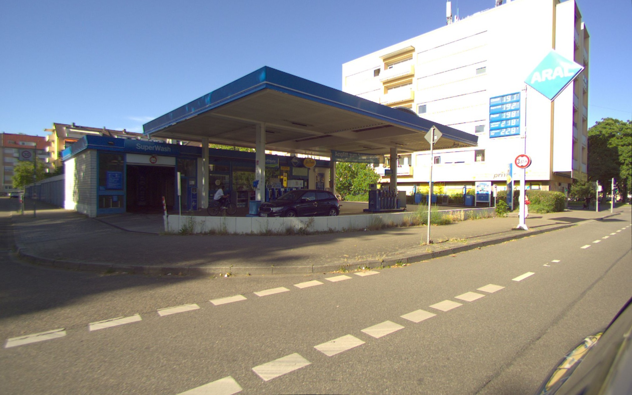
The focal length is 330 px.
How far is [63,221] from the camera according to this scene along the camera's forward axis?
1569 cm

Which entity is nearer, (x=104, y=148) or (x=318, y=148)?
(x=104, y=148)

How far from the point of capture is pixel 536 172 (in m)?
31.0

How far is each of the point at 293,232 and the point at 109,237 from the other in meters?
5.62

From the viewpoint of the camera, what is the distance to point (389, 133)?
765 inches

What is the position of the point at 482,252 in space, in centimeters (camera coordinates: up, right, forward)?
(-149, 449, 857)

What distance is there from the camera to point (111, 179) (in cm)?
1778

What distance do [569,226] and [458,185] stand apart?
72.4ft

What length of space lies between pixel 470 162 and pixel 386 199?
1762cm

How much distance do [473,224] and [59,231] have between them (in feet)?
55.3

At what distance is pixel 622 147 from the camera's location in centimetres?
5117

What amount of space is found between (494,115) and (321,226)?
393 inches

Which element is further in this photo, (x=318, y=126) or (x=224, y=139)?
(x=224, y=139)

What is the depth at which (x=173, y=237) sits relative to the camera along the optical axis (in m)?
9.69

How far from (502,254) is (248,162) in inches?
722

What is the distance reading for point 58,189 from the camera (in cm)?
2886

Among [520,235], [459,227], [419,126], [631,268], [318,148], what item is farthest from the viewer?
[318,148]

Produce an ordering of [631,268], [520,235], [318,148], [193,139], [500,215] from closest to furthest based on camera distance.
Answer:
[631,268] < [520,235] < [500,215] < [193,139] < [318,148]

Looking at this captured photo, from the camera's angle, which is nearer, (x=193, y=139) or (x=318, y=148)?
(x=193, y=139)

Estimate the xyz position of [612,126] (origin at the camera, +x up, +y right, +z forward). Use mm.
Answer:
(10270, 47767, 51963)

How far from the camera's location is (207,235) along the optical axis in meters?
10.1

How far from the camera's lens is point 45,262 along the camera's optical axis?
6.94 meters

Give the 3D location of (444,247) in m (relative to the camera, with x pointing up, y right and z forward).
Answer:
(-1.32, 3.44, 8.45)
